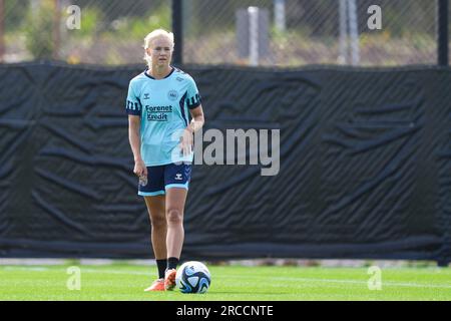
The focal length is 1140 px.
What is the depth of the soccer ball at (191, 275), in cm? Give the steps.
Endpoints: (175, 277), (211, 277)
True size ≈ 28.0 cm
Size in the image = 211 − 175 = 36 px
Depth = focal length × true size / size in the image = 1140 × 28.0 / 36 = 886.7 cm
